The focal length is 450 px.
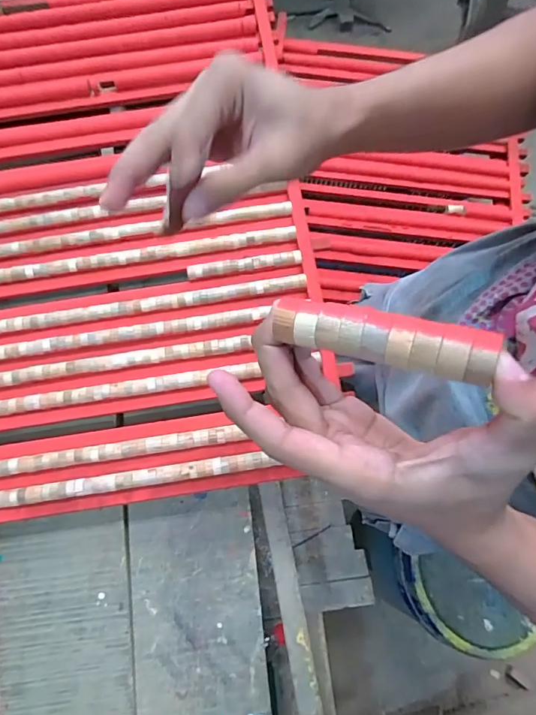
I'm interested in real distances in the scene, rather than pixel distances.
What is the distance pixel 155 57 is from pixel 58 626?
2.937 ft

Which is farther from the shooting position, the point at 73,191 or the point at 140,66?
the point at 140,66

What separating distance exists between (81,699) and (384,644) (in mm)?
857

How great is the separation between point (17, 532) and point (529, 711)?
130.1 cm

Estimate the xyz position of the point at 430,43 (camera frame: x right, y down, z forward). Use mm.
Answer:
(649, -1266, 1792)

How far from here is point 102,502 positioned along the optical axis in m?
0.594

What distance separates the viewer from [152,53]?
74.3 cm

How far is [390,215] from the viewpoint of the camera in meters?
1.037

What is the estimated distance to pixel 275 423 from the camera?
0.198m

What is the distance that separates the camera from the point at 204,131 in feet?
0.770

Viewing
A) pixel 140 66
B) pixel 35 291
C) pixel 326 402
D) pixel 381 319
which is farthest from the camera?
pixel 140 66

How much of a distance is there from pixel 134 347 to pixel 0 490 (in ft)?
0.848

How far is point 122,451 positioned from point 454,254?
18.88 inches

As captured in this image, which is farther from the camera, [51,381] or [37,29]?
[37,29]

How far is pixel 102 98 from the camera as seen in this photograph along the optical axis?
0.734 metres

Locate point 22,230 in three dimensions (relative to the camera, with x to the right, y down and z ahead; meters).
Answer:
(-0.375, -0.193, 0.659)

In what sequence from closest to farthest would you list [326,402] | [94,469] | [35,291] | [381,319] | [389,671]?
1. [381,319]
2. [326,402]
3. [94,469]
4. [35,291]
5. [389,671]

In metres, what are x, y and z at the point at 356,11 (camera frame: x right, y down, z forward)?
(0.336, -1.336, 1.704)

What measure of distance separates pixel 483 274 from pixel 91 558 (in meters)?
0.615

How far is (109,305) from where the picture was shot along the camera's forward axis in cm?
64.1

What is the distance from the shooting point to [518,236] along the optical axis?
0.443 m

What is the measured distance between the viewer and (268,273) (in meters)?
0.663
